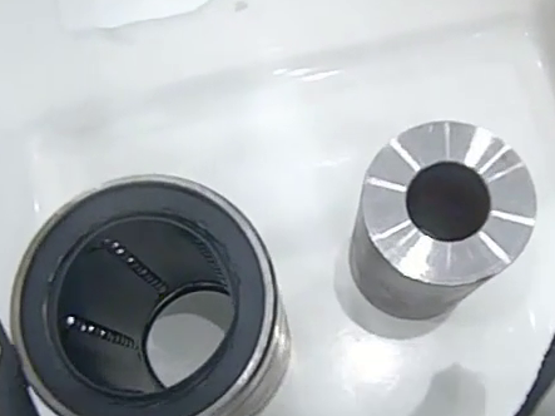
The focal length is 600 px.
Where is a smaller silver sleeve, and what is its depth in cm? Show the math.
Pixel: (441, 219)
Edge pixels: (382, 147), (484, 283)
Span in the image = √((484 - 382)² + (283 - 147)²) = 170 px
Real span ≈ 3.8 cm
Depth = focal length × real span / span in the image = 600 × 3.8 / 170 = 13.4 cm
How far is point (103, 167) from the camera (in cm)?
19.2
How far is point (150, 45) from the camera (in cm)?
17.1
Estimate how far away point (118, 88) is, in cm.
18.7
